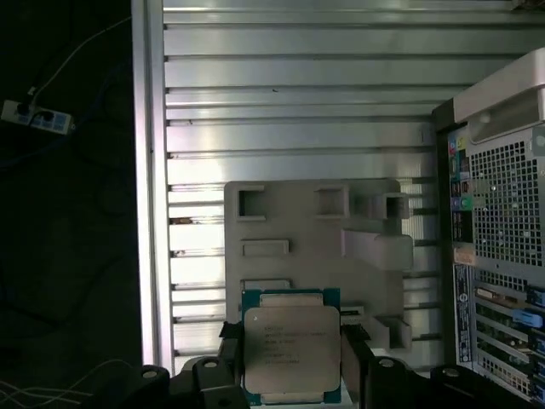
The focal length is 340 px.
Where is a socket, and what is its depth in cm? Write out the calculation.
Location: (61, 123)
Edge pixels: (34, 128), (39, 106)
Size in the image = sqrt((39 - 34)**2 + (128 - 106)**2) = 23 px
Physical size ~ 7.8 cm
Depth = focal length * physical size / size in the image = 340 * 7.8 / 23 = 115.3 cm
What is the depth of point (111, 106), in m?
1.201
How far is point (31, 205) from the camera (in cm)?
117.6
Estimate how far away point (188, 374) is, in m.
0.109
